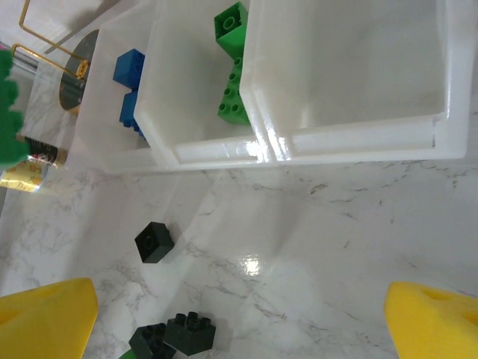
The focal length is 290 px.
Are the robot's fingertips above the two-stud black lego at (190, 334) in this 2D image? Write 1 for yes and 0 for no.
1.
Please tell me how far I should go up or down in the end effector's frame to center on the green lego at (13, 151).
The TCP, moving up or down in the end effector's frame to center on the green lego at (13, 151), needs to go 2.6 centimeters up.
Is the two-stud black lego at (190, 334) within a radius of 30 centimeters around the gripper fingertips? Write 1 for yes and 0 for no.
1
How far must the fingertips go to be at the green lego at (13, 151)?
The green lego at (13, 151) sits 13.1 centimeters from the gripper's fingertips.
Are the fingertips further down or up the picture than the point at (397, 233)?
In the picture, the fingertips appear further down.
